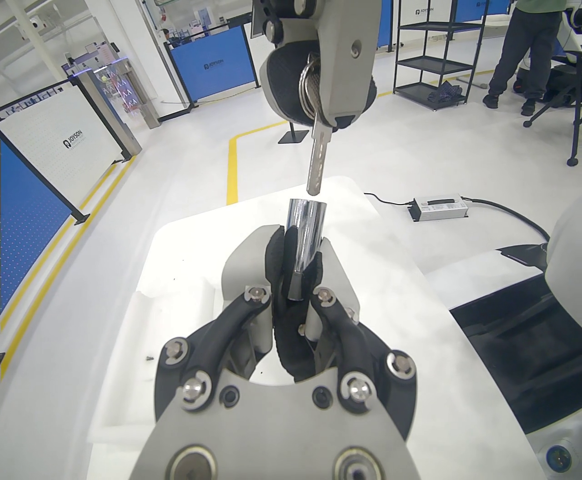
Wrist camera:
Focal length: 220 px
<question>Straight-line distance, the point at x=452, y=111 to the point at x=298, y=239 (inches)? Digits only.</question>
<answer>113.0</answer>
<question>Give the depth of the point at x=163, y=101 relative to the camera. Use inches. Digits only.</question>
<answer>163.3</answer>
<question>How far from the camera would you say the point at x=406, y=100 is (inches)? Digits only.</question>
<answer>94.3</answer>
